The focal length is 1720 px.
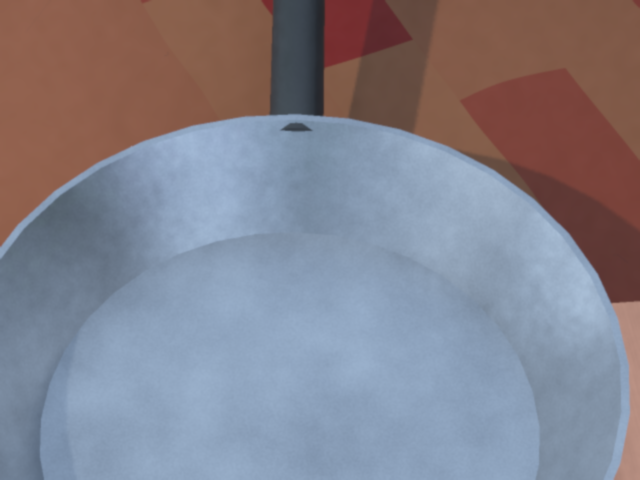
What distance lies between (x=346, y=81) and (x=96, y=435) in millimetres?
214

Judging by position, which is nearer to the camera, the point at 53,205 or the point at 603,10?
the point at 53,205

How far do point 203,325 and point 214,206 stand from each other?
2.04 inches

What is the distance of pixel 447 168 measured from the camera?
67.5 cm

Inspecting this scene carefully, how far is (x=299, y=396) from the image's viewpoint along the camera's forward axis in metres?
0.65

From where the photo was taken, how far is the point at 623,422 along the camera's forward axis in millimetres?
595

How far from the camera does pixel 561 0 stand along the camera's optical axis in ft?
2.63

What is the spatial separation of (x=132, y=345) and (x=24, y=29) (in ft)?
0.63

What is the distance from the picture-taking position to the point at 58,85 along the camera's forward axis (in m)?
0.76

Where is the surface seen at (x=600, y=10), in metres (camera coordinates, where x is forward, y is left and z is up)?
(0.796, -0.130, 0.106)

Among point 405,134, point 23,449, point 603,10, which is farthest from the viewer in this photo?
point 603,10

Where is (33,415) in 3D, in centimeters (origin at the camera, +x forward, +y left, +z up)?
(63.7, 10.6, -6.5)

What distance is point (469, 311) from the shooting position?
67.6 centimetres

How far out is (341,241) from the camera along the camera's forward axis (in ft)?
2.29

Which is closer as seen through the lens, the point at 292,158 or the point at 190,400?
the point at 190,400

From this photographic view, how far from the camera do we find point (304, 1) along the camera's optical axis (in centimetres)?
71.3

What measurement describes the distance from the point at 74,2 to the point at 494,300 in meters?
0.26

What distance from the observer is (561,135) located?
2.445 feet

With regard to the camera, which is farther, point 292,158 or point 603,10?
point 603,10

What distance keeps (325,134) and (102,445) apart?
15.3 centimetres

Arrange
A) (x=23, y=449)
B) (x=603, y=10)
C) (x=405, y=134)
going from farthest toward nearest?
(x=603, y=10) > (x=405, y=134) > (x=23, y=449)

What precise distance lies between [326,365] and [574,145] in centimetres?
16.3

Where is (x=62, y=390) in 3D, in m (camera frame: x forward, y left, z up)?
(0.649, 0.097, -0.057)
